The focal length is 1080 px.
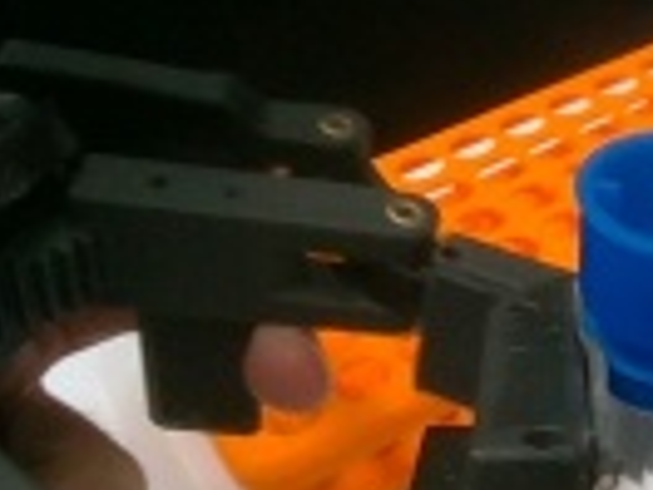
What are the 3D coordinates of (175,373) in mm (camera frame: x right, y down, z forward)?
(-25, 22, 191)

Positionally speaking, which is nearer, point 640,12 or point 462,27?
point 462,27

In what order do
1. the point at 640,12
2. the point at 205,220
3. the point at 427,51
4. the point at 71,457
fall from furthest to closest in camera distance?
the point at 640,12 > the point at 427,51 > the point at 71,457 > the point at 205,220

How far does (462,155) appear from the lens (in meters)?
0.412

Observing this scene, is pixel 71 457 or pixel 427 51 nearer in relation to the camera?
pixel 71 457

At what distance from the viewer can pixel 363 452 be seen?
0.311 m

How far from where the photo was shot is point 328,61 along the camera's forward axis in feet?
3.717

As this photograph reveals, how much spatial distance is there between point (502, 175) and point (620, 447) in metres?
0.324

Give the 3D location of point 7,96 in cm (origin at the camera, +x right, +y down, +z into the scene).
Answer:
(-4.4, -2.1, 16.9)

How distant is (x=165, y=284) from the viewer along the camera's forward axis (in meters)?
0.162

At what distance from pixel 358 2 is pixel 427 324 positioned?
100.8 cm

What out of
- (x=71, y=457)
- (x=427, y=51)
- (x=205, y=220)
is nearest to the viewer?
(x=205, y=220)

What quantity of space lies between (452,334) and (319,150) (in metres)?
0.038

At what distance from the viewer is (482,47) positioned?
1226mm

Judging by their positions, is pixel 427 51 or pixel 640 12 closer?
pixel 427 51

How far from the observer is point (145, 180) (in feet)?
0.521

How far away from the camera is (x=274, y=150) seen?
172mm

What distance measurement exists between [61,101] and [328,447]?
6.21 inches

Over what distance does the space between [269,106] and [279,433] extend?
0.153 meters

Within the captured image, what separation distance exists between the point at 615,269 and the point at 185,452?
333 millimetres

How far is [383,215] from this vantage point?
0.499 feet

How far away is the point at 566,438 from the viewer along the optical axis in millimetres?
68

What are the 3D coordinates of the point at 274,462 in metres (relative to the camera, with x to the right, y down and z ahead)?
(-0.013, 0.061, 0.305)
